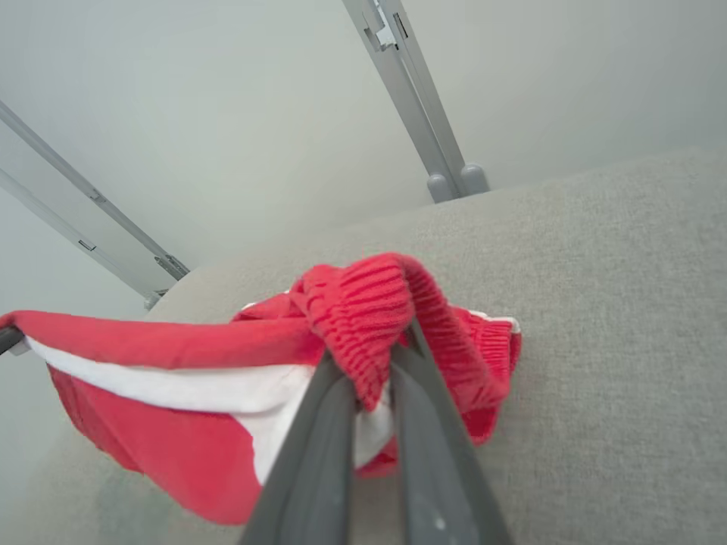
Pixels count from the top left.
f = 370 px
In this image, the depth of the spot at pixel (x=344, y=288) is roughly 9.0 centimeters.
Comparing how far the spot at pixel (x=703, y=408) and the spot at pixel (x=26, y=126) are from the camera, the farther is the spot at pixel (x=26, y=126).
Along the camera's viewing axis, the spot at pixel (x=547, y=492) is 17.1 centimeters out.
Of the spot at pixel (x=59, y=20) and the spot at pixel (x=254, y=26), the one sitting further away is the spot at pixel (x=59, y=20).
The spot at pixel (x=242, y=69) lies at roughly 65.9 centimeters from the camera.
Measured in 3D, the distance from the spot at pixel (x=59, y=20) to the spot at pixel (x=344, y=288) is 99.5 centimeters.
